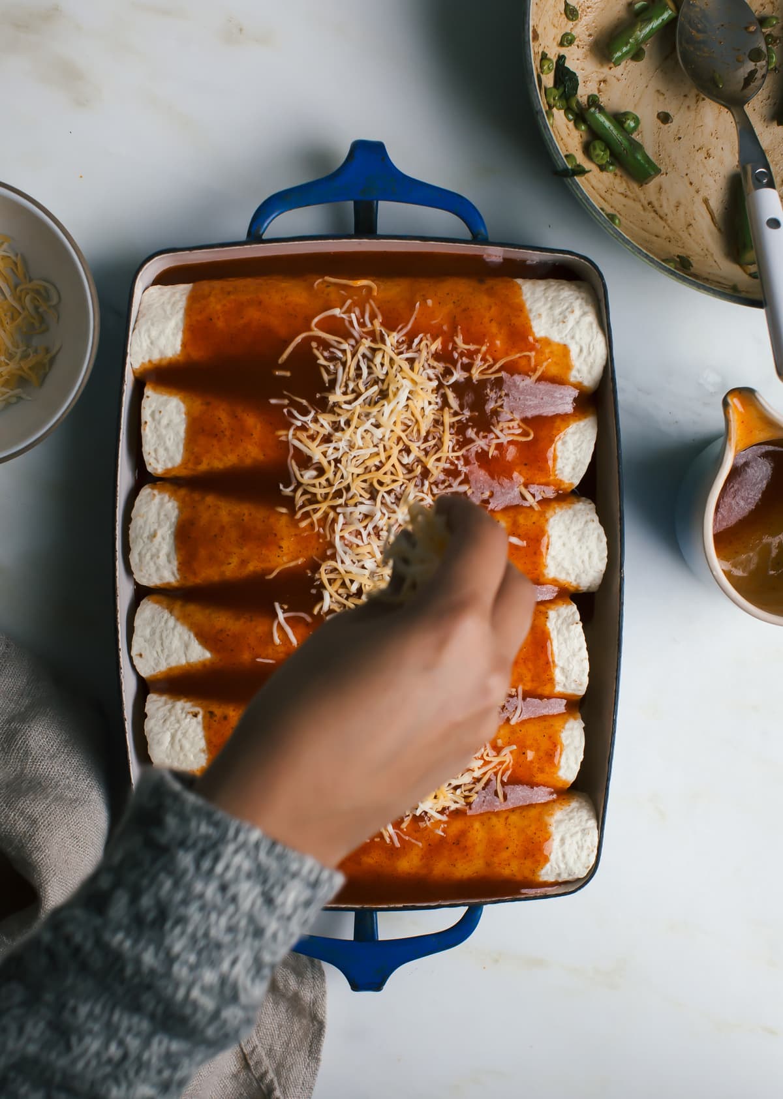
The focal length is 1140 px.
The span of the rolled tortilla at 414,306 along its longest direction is 212 mm.
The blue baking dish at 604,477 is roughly 241 mm across.
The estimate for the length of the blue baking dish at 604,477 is 379 mm.
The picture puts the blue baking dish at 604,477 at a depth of 550 mm.
